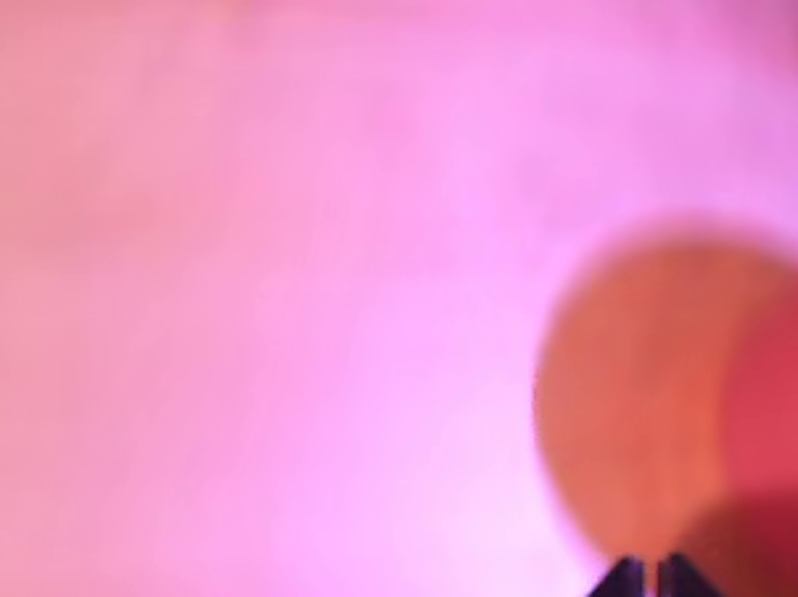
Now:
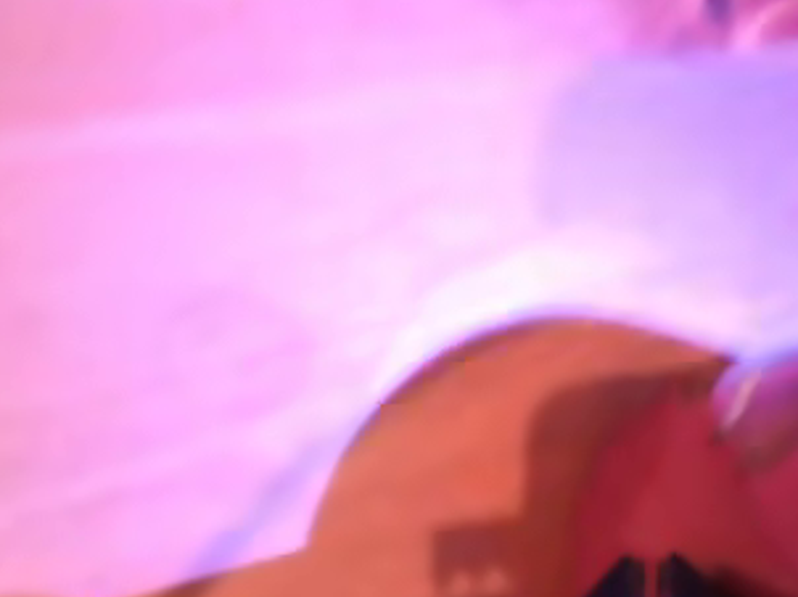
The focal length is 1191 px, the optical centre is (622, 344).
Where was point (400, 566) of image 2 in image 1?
[626, 358]
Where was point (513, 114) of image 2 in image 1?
[728, 96]
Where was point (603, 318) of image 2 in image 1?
[777, 234]
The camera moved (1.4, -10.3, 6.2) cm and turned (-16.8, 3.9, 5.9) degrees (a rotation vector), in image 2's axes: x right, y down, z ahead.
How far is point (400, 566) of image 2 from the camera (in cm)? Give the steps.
Match in image 1: (626, 358)
Lens distortion: small
Without the rotation = (626, 358) rotated by (16.8, -3.9, -5.9) degrees = (526, 4)
Shift in y = 4 - 566 = -562 px
Pixels from centre = 4 - 344 = -340 px
Depth = (focal length · move down - pixels from centre · move ahead) / shift = (1191 · (-10.3) - (-340) · 6.2) / (-562) = (-12267.3 - (-2108)) / (-562) = -10159.3 / (-562) = 18.1 cm
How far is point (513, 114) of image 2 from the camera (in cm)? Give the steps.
Match in image 1: (728, 96)
Lens distortion: small
Without the rotation = (728, 96) rotated by (16.8, -3.9, -5.9) degrees = (605, -309)
Shift in y = -309 - 114 = -423 px
Pixels from centre = -309 - 344 = -653 px
Depth = (focal length · move down - pixels from centre · move ahead) / shift = (1191 · (-10.3) - (-653) · 6.2) / (-423) = (-12267.3 - (-4048.6)) / (-423) = -8218.7 / (-423) = 19.4 cm
